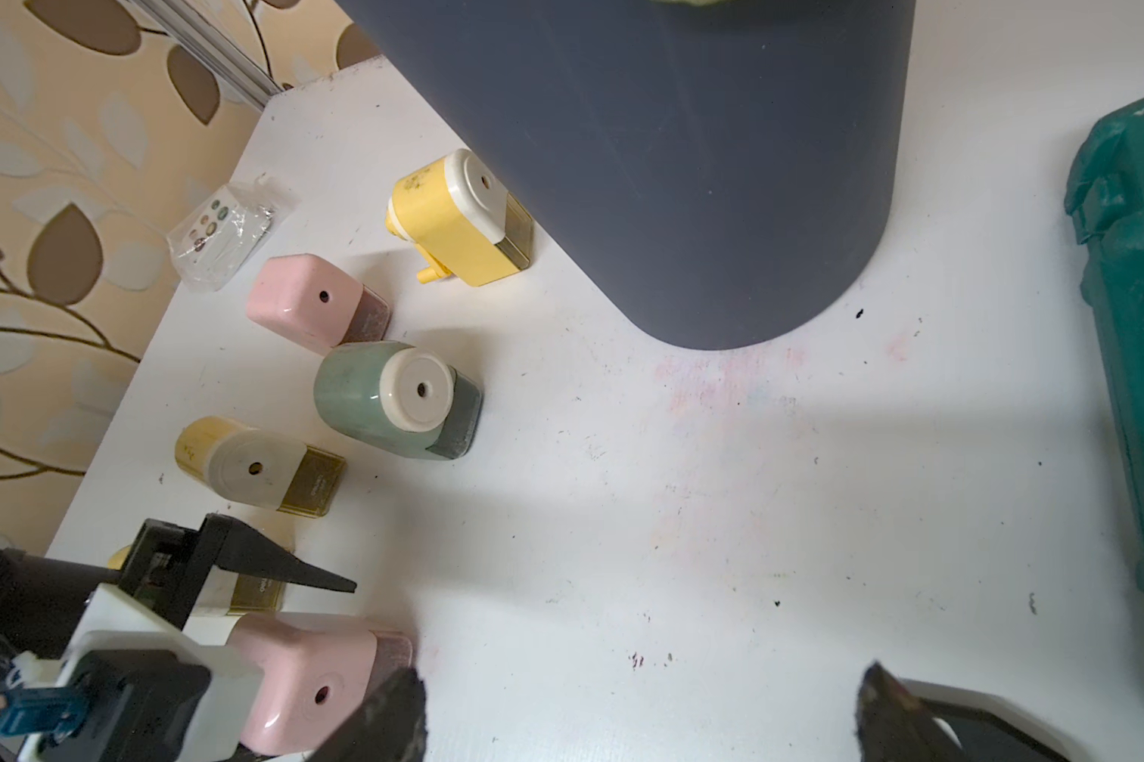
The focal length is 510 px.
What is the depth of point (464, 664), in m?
0.308
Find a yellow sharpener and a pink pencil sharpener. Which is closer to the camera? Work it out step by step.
Yellow sharpener: at (454, 211), depth ≈ 34.3 cm
Pink pencil sharpener: at (312, 302), depth ≈ 38.9 cm
Compare the depths: 34.3 < 38.9
Closer to the camera: yellow sharpener
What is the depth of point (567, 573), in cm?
30.1
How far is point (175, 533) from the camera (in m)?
0.246
